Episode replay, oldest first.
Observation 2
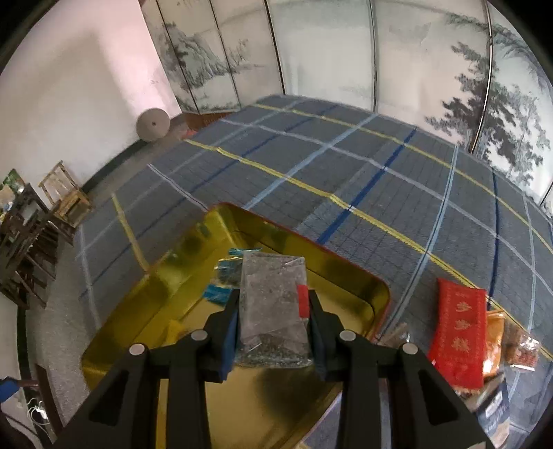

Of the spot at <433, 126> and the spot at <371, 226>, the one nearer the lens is the spot at <371, 226>.
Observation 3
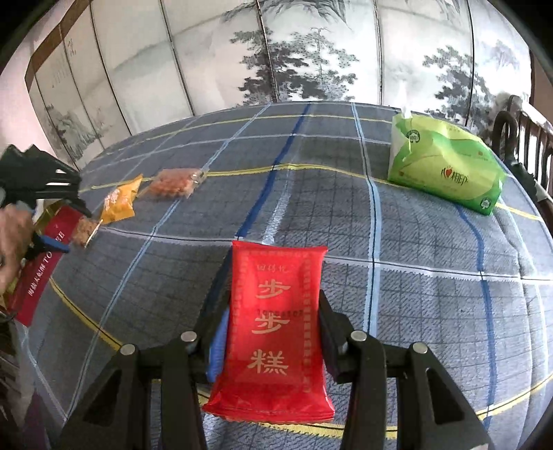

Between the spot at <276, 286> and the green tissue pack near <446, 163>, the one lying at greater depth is the green tissue pack near <446, 163>.
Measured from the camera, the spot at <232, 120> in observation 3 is 40.8 cm away.
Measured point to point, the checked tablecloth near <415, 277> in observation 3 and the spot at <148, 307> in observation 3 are 19.7 cm apart.
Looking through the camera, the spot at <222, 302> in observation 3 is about 10.0 cm away.
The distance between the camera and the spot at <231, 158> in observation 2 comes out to 34.8 cm.
